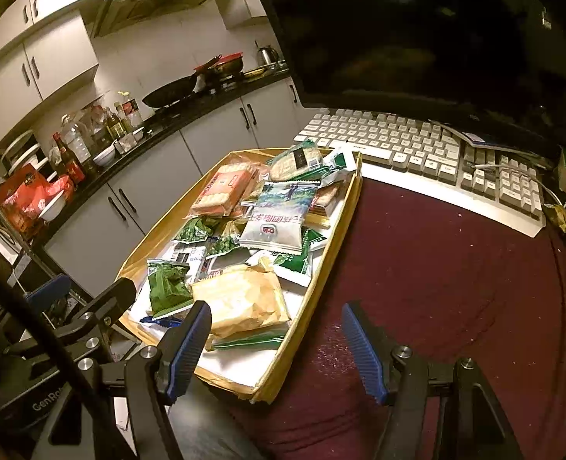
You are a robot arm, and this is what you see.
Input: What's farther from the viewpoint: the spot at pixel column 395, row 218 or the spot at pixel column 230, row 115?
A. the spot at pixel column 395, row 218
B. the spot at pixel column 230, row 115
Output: B
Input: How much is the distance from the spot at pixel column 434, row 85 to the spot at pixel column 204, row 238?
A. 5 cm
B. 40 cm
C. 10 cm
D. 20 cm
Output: B
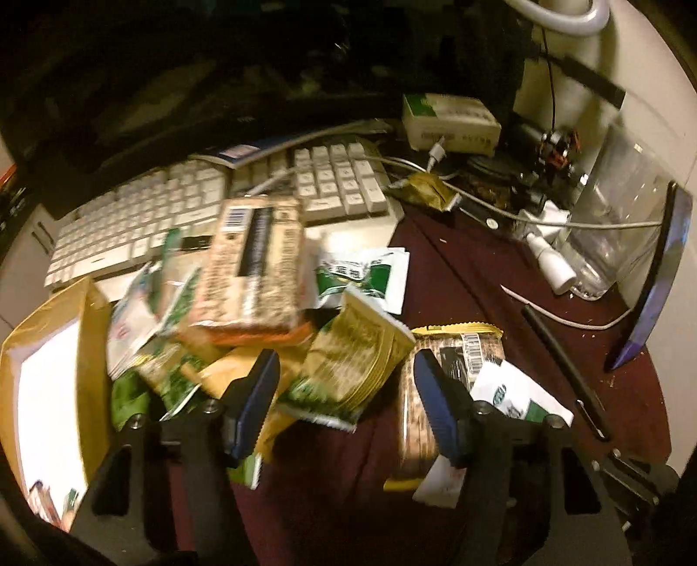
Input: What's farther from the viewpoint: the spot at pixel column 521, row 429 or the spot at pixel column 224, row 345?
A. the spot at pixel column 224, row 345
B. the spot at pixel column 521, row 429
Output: A
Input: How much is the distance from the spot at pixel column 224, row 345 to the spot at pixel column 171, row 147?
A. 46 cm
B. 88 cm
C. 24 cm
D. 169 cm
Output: C
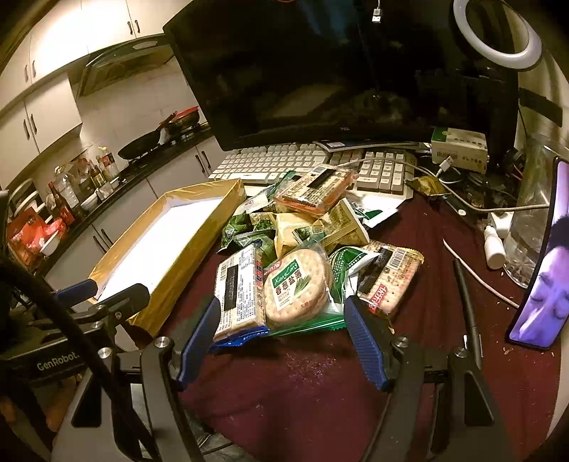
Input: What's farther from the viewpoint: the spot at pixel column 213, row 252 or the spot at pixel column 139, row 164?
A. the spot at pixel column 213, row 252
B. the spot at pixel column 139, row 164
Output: B
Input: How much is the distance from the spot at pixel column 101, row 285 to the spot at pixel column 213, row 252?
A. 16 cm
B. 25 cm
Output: B
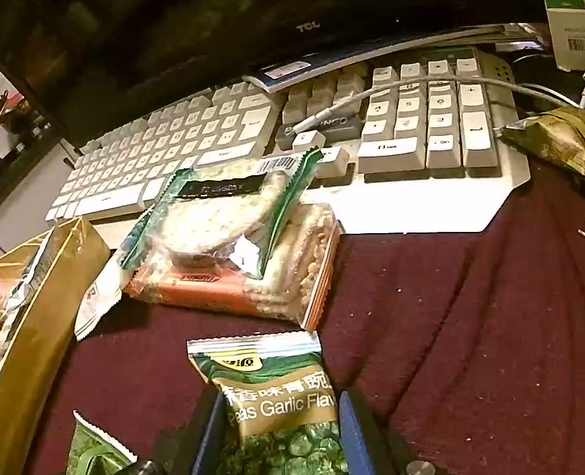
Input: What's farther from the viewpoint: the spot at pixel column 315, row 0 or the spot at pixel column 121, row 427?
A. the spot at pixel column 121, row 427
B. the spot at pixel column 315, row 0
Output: B
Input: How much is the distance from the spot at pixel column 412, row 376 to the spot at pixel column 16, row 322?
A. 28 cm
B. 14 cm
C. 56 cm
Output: A
